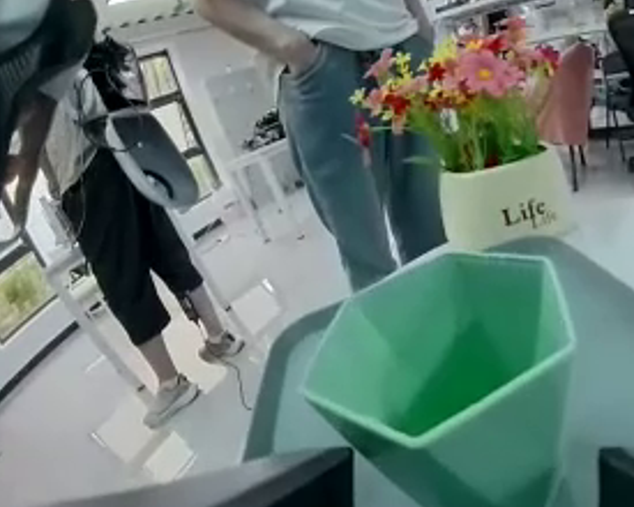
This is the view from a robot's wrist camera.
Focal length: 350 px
- the surface at x=533, y=137 camera depth: 0.24 meters
- true distance the surface at x=605, y=167 to the surface at x=427, y=169: 2.00 meters
- nearer the camera, the surface at x=427, y=169 or the surface at x=139, y=307: the surface at x=427, y=169
- closer to viewer the surface at x=464, y=38 vs the surface at x=625, y=183: the surface at x=464, y=38
- the surface at x=605, y=167 distance from lens: 1.79 meters
- the surface at x=245, y=314 depth from viewpoint: 2.10 meters
